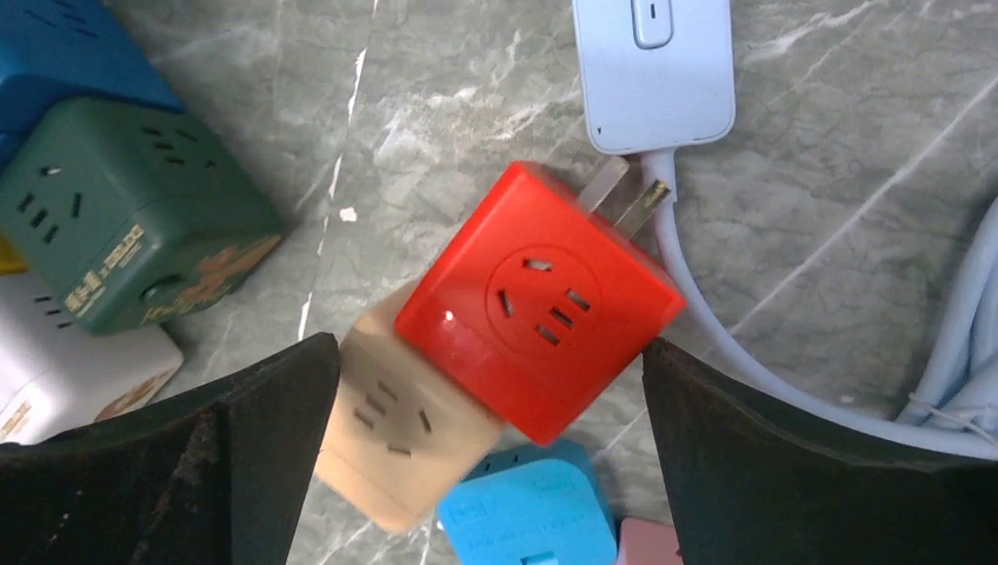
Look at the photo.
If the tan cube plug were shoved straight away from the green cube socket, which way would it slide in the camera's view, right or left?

Right

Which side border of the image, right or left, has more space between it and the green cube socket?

Right

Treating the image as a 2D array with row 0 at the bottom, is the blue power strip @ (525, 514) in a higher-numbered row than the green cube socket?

No

